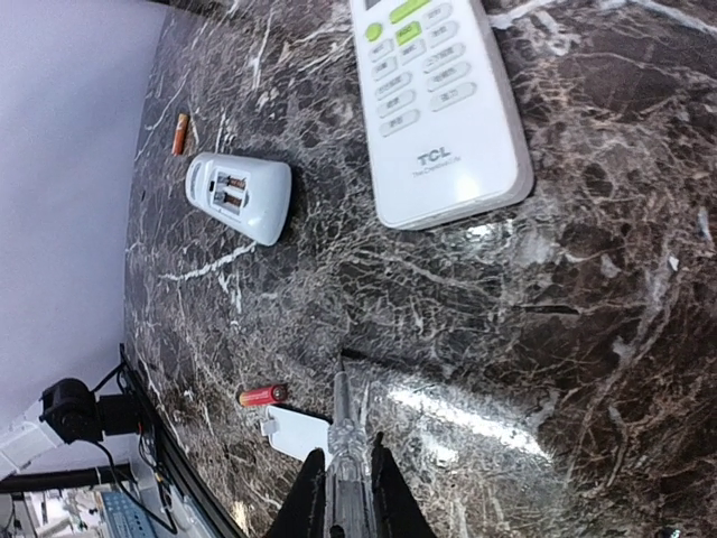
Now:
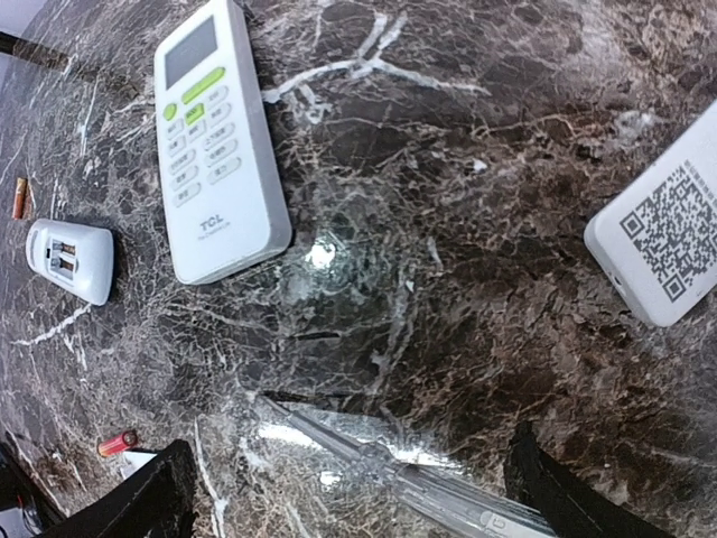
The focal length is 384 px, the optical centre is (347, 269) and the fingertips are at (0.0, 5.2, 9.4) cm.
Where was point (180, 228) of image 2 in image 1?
[390, 160]
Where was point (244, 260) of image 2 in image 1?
[477, 205]
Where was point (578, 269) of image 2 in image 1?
out of view
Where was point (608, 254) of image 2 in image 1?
out of view
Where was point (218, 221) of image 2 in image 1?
[444, 155]
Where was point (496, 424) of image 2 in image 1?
out of view
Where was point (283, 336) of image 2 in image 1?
[506, 305]
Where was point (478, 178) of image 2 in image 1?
out of view
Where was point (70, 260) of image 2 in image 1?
[237, 195]
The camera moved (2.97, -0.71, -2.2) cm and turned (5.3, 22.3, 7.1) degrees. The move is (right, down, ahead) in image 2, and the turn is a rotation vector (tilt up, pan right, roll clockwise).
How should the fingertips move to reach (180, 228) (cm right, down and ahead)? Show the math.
In image 1: (390, 160)
Lens distortion: too large to triangulate
Estimated depth ≈ 15.1 cm
Right of the camera ≈ -7.0 cm
Down from the camera ≈ -1.8 cm
From the fingertips = (right, down, depth) - fingertips = (-7.0, -1.8, 15.1) - (0.0, 5.2, 9.4) = (-7.0, -7.0, 5.7) cm
Between the fingers? no
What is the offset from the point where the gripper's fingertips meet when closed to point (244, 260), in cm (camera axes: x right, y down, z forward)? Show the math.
In image 1: (477, 205)
Lens distortion: too large to triangulate
Estimated depth ≈ 13.9 cm
Right of the camera = (x - centre x) · depth / focal length = (244 - 347) · 13.9 / 384 = -3.7 cm
Down from the camera = (y - centre y) · depth / focal length = (260 - 269) · 13.9 / 384 = -0.3 cm
From the fingertips = (right, down, depth) - fingertips = (-3.7, -0.3, 13.9) - (0.0, 5.2, 9.4) = (-3.7, -5.5, 4.5) cm
Between the fingers? no
